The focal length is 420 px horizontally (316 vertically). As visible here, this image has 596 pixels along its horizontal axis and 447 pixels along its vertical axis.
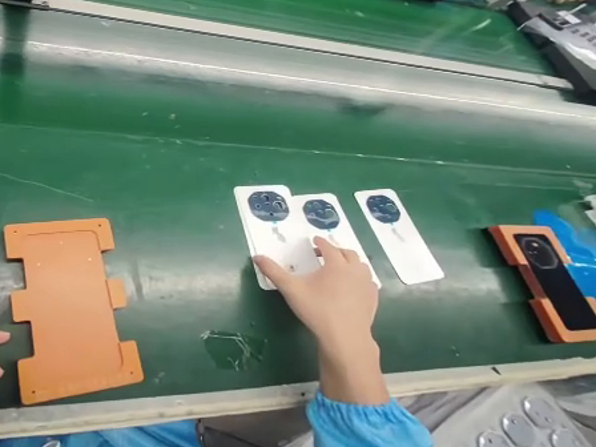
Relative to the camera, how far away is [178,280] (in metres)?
0.449

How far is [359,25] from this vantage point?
3.191 feet

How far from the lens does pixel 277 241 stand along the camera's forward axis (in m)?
0.546

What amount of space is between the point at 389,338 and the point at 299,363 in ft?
0.431

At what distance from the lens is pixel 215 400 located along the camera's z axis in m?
0.432

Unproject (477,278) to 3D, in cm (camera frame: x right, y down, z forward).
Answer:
(22.4, 9.5, 75.3)

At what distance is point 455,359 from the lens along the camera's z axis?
664mm

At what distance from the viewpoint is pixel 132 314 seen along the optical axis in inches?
16.03

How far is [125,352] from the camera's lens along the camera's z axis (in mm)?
367

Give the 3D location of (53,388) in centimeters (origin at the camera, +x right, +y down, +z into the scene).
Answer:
(-19.2, 18.5, 31.7)

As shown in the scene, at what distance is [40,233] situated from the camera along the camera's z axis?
1.148ft

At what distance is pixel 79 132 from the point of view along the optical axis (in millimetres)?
436

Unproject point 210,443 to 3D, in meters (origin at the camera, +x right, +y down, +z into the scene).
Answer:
(-0.222, 0.720, 1.123)

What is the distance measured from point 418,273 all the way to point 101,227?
443 mm

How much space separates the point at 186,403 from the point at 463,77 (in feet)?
3.409
